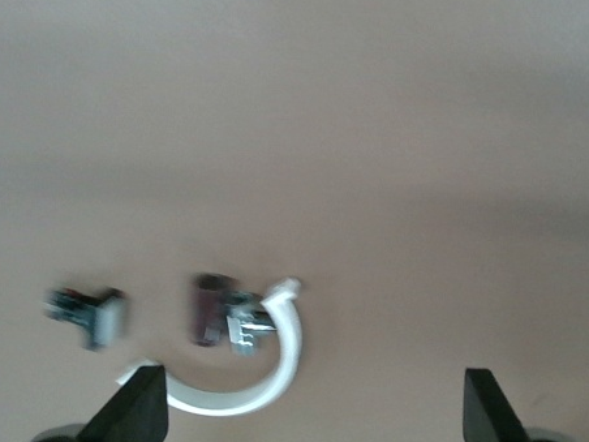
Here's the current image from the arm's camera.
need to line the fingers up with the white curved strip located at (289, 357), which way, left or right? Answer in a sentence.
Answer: In this image, the white curved strip located at (289, 357) sits on the gripper's left.
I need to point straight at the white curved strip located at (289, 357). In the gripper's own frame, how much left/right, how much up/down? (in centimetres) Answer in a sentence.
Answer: The alignment correction needed for the white curved strip located at (289, 357) in the gripper's own frame is 4.3 centimetres left and 10.5 centimetres down.
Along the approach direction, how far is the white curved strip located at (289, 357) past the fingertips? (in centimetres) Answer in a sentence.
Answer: Only counting the approach direction, the white curved strip located at (289, 357) is forward of the fingertip plane by 29.4 centimetres.
